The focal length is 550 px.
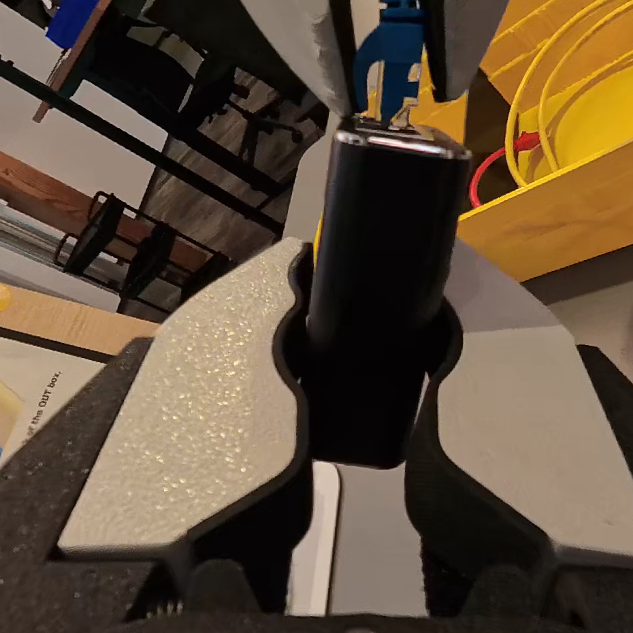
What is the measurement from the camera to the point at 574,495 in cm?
6.7

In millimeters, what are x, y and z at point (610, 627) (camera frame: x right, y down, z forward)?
(31, 32, 55)

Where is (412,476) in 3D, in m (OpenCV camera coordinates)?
(0.015, 0.023, 0.080)

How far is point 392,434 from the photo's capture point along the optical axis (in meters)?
0.097

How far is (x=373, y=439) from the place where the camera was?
0.321ft

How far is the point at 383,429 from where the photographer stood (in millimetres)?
97

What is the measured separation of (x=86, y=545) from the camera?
6.7 cm

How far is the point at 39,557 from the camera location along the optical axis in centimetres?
6.7

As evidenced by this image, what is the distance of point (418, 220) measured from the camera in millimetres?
81

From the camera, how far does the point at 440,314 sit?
9.9 centimetres

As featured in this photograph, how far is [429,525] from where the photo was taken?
0.243 feet

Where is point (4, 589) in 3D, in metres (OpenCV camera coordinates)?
(-0.032, 0.028, 0.064)
